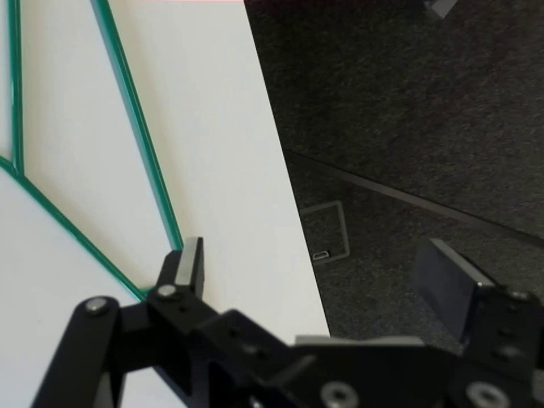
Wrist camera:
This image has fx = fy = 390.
Pixel column 511, row 35 nearer to the lens than pixel column 377, row 319? -> Yes.
Guess how far pixel column 135, row 56 is from the lens. I need it in centimeters. Just the number. -> 30.9
Could you check if pixel column 522, row 88 is closer to the camera than 50 cm? -> No.
From the viewpoint of this shot, is pixel column 304, row 130 under 50 cm away? -> No.
Need the closer of pixel column 344, row 253 and pixel column 446, row 36 to the camera. -> pixel column 446, row 36
What is the distance between pixel column 522, row 88 and pixel column 304, row 130, measured point to point (centimeters)? Just the number. -> 66.2
Pixel column 446, row 36 and pixel column 344, row 253: distance (centimeters)? Just the number. -> 70.0
What distance separates pixel column 135, row 56 from pixel column 511, row 35 (centimeters)? Just the number. -> 121.0
